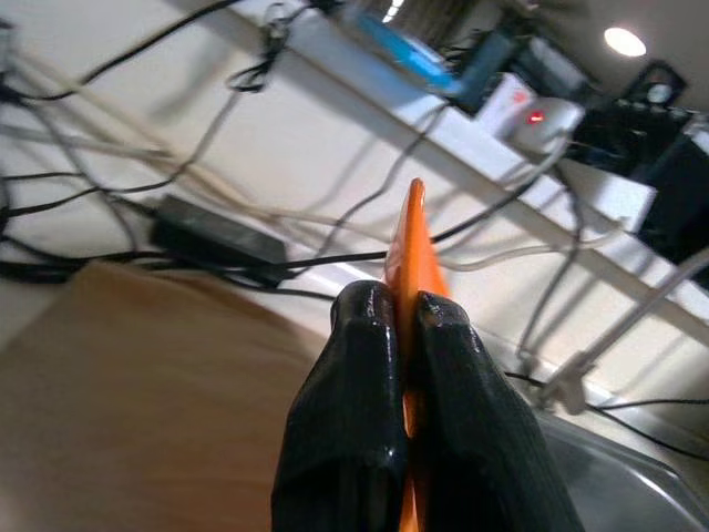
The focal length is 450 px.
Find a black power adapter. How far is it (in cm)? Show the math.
Position in the image: (193, 233)
Endpoints: (155, 218), (287, 272)
Apparent size = √((287 − 155)² + (272 − 218)²) = 143 px
Real size ≈ 13.2 cm
Distance = focal length × real size ÷ apparent size = 450 × 13.2 ÷ 143 = 41.5 cm
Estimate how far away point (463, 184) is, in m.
0.506
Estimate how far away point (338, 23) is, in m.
0.385
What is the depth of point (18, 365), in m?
0.247
